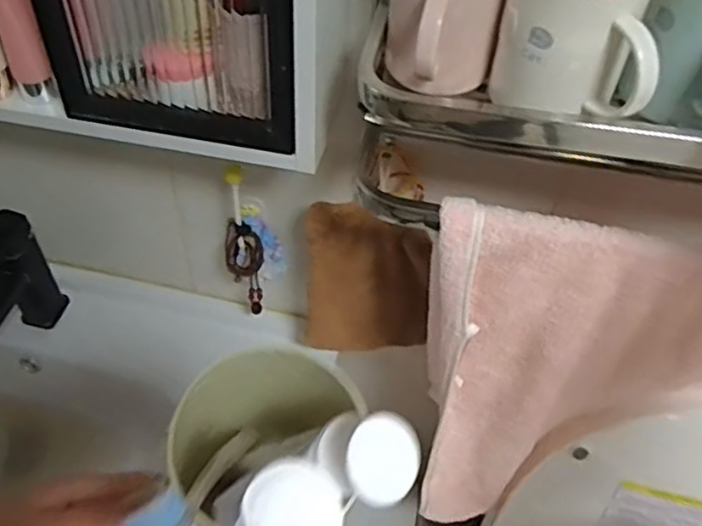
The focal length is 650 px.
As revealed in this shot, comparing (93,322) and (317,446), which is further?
(93,322)

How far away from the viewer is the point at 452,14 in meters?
0.43

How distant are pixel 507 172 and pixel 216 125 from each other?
279 millimetres

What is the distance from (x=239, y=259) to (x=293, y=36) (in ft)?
1.13

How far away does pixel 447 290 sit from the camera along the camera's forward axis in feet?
1.68

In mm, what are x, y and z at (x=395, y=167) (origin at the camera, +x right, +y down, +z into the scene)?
(41, -90, 616)

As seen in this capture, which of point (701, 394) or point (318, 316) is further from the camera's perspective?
point (318, 316)

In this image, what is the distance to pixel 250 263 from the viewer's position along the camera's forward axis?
0.72 metres

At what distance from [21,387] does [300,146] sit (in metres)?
0.58

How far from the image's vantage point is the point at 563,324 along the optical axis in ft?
1.72

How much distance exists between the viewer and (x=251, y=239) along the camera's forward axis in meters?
0.72

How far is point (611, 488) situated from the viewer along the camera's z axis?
2.621ft

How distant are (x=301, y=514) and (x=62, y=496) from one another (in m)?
0.12

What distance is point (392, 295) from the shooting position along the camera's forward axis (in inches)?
27.76

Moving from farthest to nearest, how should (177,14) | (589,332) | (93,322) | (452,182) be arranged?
(93,322) → (452,182) → (589,332) → (177,14)

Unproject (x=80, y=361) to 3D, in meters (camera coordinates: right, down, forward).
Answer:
(-0.359, 0.131, 0.847)

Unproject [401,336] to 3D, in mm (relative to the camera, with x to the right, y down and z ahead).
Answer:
(54, 80, 743)

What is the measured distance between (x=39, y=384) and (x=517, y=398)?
604mm

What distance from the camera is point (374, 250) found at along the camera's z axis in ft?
2.17

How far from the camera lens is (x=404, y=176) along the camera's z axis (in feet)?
2.06

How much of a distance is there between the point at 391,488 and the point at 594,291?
0.953ft

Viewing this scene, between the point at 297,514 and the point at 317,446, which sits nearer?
the point at 297,514

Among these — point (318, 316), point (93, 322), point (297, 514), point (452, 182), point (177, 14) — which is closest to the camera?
point (297, 514)
